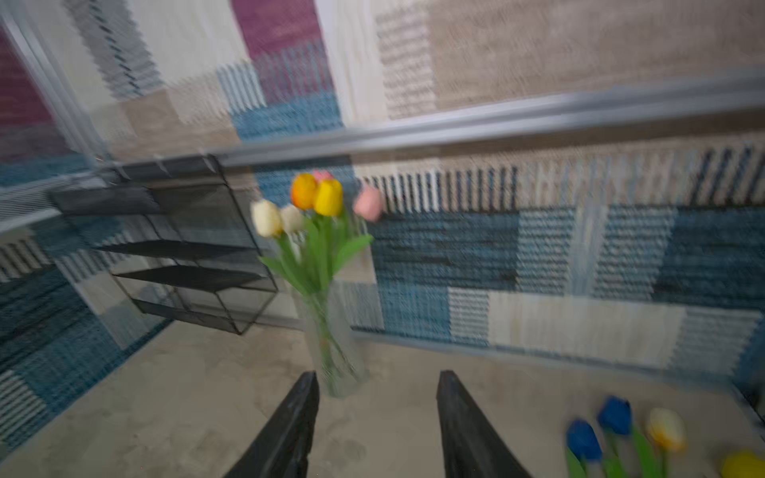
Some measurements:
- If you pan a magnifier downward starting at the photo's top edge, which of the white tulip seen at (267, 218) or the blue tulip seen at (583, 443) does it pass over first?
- the white tulip
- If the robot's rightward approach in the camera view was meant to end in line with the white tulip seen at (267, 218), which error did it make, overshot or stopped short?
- overshot
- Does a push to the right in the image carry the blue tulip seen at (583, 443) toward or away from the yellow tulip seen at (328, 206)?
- away from
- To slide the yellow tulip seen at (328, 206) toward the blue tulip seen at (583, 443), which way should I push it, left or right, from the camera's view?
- right
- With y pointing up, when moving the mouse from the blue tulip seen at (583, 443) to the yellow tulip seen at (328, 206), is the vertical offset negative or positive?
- positive
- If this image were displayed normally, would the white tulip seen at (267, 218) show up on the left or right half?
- left
